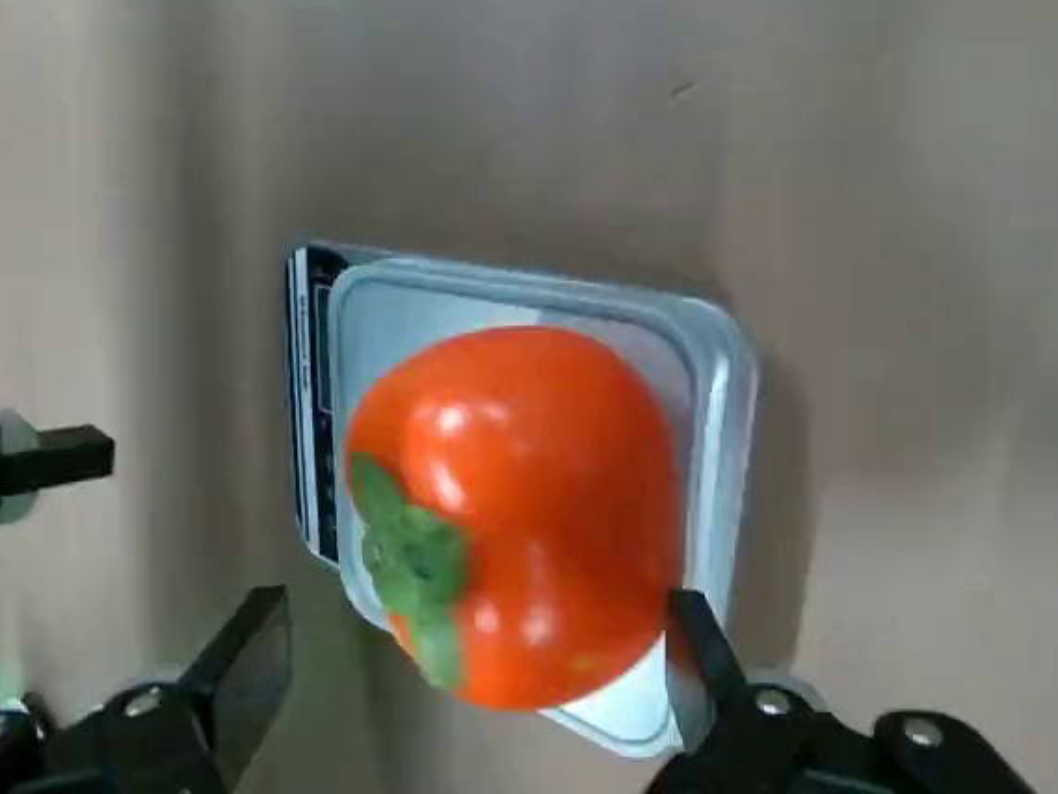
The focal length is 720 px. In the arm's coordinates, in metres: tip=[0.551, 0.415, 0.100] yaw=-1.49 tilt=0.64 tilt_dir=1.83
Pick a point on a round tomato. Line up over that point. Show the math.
Round tomato: pixel (519, 497)
Spot straight below the gripper: (481, 603)
Error right in the image ≈ 0.006 m
Error up in the image ≈ 0.024 m
Image right, in the arm's axes = (cos(yaw), sin(yaw)) = (cos(-1.49), sin(-1.49)) = (0.081, -0.997)
Image up, in the arm's axes = (-sin(yaw), cos(yaw)) = (0.997, 0.081)
Move = error right × image right + error up × image up = 0.006 × (0.081, -0.997) + 0.024 × (0.997, 0.081) = (0.024, -0.004) m
New position = tip + move = (0.551, 0.415) + (0.024, -0.004) = (0.575, 0.411) m
Distance to move = √(0.024² + (-0.004)²) = 0.024 m
Already lined up (within 0.02 m)? 0.024 ≥ 0.02, so no
